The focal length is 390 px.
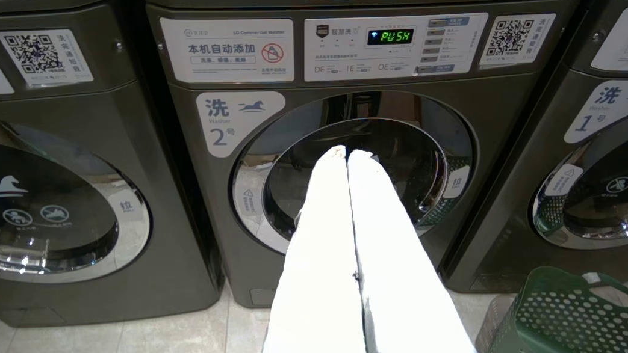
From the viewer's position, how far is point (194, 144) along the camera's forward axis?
2.462 ft

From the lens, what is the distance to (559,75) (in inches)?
29.16

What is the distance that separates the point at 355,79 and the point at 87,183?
569 millimetres

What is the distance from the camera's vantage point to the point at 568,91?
74.0cm

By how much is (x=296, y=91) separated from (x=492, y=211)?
65.1 centimetres

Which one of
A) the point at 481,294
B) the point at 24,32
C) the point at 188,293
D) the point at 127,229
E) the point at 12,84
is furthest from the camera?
the point at 481,294

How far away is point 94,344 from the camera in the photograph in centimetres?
120.1

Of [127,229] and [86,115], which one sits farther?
[127,229]

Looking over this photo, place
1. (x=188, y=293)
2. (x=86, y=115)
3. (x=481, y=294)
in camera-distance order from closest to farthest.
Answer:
(x=86, y=115) < (x=188, y=293) < (x=481, y=294)

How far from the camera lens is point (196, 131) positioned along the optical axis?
0.72m

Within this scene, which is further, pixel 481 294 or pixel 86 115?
pixel 481 294

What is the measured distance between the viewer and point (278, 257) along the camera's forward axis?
3.404ft

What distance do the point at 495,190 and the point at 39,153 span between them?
0.99 meters

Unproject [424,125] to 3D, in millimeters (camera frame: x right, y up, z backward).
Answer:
(212, 98, -768)

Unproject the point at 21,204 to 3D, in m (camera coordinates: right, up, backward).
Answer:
(-0.615, -0.060, -0.820)

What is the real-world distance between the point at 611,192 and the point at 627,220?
0.16 meters

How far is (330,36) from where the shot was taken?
0.60m

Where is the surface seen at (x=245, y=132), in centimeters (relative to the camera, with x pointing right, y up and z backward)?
(-12.5, 8.0, -72.4)

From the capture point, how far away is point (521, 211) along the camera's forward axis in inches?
39.36

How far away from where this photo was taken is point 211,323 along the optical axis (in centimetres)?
124.8

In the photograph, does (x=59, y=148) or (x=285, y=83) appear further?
(x=59, y=148)

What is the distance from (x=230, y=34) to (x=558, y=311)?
3.799ft

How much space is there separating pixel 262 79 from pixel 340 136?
19.9 centimetres
